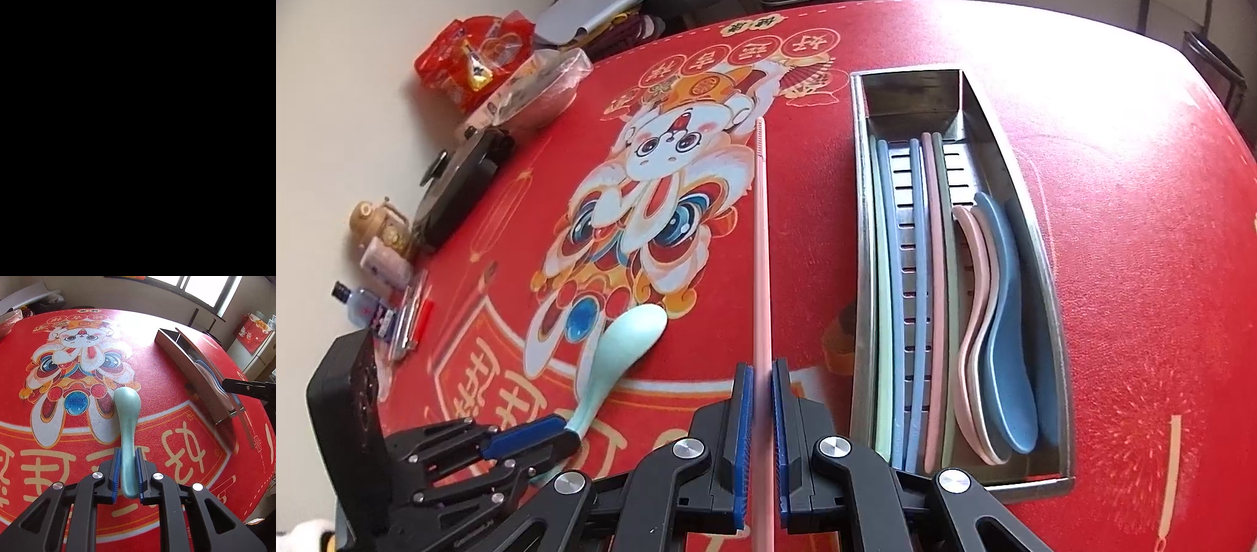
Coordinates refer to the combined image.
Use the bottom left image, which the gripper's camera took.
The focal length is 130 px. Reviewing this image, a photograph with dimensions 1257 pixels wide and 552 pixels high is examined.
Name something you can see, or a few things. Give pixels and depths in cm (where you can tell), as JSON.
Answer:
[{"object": "red bag", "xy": [253, 333]}, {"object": "pale green spoon", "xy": [128, 412], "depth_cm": 14.4}, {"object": "tray", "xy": [183, 361], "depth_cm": 25.1}]

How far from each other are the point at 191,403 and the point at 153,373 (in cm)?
8.7

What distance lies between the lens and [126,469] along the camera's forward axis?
0.354ft

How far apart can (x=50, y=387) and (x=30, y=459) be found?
109 millimetres

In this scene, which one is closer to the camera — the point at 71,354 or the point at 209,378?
the point at 71,354

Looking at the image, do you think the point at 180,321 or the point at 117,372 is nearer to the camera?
the point at 117,372

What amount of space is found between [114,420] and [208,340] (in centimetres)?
68.2

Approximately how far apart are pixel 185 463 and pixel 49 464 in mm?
168

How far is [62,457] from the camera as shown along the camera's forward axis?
0.120 m

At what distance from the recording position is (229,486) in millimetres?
156

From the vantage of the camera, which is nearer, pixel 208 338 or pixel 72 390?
pixel 72 390

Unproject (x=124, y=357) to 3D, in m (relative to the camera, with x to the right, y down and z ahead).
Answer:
(-0.024, -0.112, 0.240)

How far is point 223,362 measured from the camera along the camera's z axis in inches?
17.22

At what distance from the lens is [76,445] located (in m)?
0.132

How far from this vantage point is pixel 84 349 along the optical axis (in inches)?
8.80

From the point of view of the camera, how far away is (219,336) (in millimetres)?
1382

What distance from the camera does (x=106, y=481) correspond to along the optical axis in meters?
0.075

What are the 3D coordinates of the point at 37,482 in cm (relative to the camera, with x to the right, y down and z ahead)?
(-10.7, 7.4, 9.5)
